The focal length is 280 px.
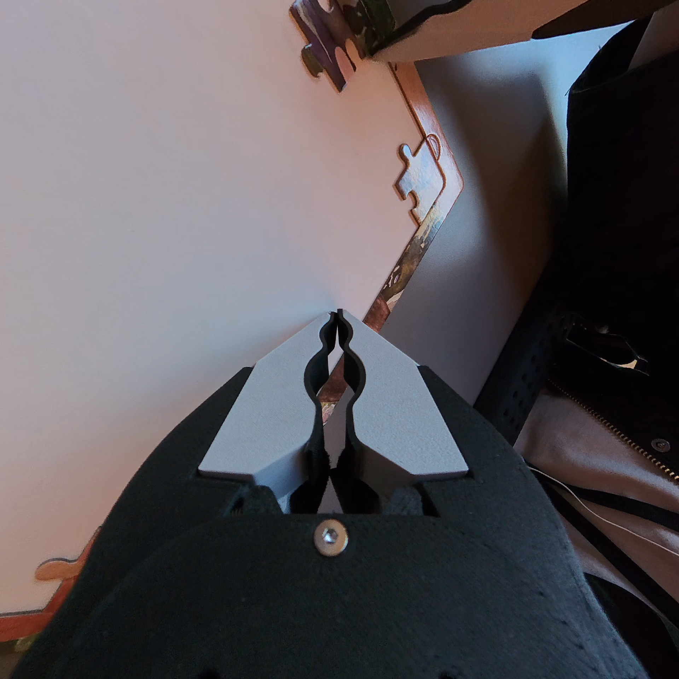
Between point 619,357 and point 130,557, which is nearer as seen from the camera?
point 130,557

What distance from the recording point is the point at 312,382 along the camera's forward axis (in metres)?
0.10

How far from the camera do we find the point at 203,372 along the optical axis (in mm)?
122

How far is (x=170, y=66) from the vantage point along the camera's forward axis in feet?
0.30

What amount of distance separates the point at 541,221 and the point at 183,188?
31.4 cm

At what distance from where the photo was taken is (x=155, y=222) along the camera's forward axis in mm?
100

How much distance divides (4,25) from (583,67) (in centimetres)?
39.0

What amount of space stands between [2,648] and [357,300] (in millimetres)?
199

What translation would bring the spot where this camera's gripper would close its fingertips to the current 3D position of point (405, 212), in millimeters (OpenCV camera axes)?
(40, -61, 17)

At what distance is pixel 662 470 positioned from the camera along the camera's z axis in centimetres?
26.6

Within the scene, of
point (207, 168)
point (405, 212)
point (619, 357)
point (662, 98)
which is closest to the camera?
point (207, 168)

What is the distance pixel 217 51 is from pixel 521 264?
28.2 cm

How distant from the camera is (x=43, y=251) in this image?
86mm

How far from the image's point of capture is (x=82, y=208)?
0.289 ft

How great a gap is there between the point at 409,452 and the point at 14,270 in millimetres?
122

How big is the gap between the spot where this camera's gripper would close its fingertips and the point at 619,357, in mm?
368

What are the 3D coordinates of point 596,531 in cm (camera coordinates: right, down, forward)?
(25.6, 19.1, 28.3)

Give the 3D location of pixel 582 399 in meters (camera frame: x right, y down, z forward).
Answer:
(0.282, 0.070, 0.331)

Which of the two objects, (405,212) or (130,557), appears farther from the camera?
(405,212)

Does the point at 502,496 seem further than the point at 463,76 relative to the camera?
No

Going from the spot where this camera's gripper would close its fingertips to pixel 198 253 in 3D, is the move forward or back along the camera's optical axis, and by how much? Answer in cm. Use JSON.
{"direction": "back", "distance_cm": 4.3}

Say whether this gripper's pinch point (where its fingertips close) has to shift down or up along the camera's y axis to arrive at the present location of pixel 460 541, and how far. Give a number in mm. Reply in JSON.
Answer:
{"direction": "down", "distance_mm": 49}

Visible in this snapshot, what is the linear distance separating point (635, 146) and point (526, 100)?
0.318 ft

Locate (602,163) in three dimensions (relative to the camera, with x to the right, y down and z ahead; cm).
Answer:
(22.7, -15.2, 24.6)

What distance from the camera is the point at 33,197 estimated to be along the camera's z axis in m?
0.08

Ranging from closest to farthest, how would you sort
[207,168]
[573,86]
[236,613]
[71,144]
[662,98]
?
[236,613]
[71,144]
[207,168]
[662,98]
[573,86]

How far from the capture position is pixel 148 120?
3.63 inches
